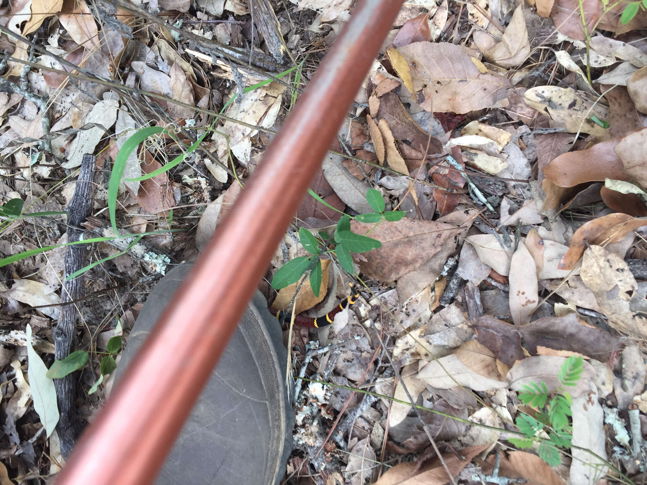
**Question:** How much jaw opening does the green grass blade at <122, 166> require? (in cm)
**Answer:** Approx. 0.7 cm

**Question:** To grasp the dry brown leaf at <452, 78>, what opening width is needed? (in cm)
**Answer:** Approx. 4.7 cm

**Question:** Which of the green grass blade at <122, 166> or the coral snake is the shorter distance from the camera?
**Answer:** The green grass blade

